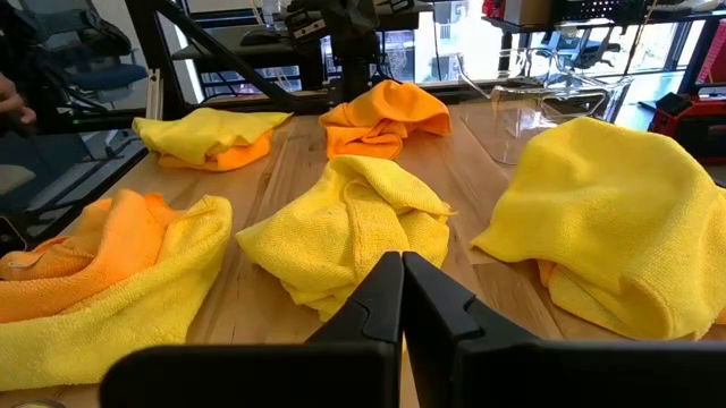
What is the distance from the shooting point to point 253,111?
29.14 inches

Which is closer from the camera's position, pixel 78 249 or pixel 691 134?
pixel 78 249

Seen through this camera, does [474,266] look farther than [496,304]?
Yes

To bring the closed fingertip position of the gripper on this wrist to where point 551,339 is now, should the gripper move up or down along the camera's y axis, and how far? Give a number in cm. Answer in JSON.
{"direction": "down", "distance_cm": 7.9}

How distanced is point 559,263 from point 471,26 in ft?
11.44

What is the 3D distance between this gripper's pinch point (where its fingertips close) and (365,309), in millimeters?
42

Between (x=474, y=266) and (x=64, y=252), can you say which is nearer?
(x=64, y=252)

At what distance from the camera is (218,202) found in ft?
1.08

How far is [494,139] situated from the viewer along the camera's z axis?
1.885 ft

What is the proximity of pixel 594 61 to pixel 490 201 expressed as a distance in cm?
344.2

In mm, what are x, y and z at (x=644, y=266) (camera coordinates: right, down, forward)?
(183, 40, 242)

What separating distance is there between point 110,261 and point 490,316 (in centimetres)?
28.6

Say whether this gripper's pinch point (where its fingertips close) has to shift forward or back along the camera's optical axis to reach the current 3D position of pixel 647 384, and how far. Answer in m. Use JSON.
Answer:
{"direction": "back", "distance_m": 0.074}

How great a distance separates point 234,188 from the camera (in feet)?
1.60

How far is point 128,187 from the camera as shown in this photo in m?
0.51

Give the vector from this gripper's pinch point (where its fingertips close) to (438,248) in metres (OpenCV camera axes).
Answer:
(0.047, 0.018, 0.201)

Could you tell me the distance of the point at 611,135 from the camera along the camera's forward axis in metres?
0.32

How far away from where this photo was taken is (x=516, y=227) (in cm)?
32.8

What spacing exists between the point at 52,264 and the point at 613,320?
1.335ft

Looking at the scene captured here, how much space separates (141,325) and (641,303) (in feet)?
1.14

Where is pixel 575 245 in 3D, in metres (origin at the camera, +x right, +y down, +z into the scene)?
(0.159, 0.030, 0.283)

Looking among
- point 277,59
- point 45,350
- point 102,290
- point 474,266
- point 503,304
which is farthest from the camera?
point 277,59

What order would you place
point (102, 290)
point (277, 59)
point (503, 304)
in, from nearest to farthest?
point (102, 290) < point (503, 304) < point (277, 59)

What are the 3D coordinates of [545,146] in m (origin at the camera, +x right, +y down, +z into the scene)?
(0.160, -0.054, 0.335)

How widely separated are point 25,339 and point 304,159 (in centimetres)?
38.0

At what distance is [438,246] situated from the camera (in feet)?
1.02

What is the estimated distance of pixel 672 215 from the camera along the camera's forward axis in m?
0.25
